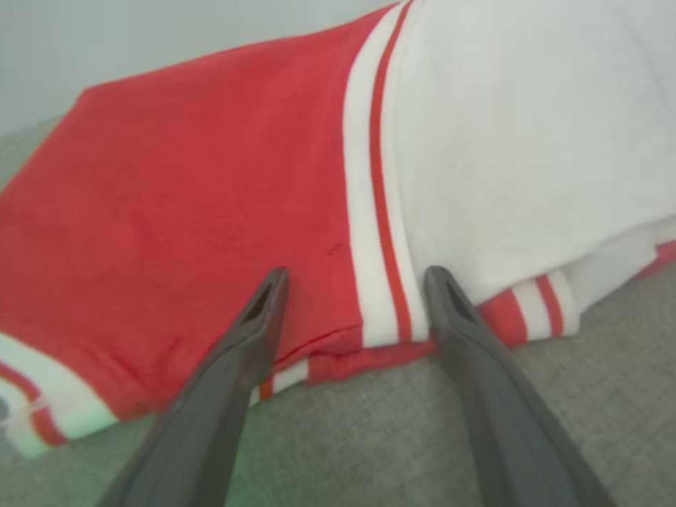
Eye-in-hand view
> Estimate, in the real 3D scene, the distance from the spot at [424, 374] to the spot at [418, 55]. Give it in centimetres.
About 10.8 cm
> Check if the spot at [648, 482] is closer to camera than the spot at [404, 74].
Yes
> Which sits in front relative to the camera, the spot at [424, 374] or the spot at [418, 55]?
The spot at [424, 374]
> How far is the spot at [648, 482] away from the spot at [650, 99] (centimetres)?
About 11.4 cm
